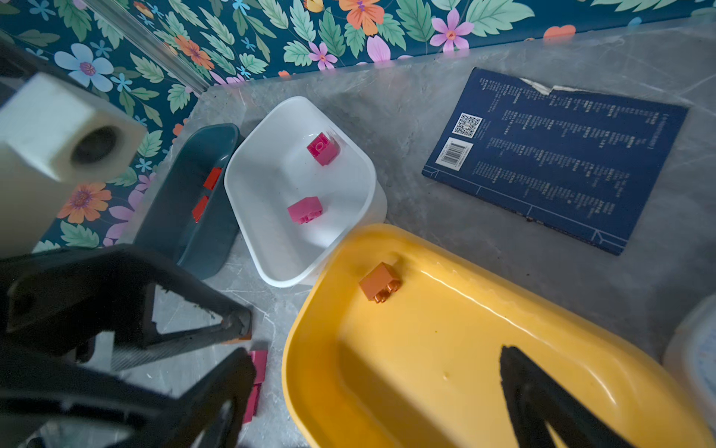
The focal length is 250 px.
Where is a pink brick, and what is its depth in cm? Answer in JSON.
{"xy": [307, 209], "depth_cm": 32.2}
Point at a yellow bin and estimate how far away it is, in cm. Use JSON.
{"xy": [391, 372], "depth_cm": 23.7}
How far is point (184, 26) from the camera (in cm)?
53.9
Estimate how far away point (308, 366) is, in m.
0.233
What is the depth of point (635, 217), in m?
0.196
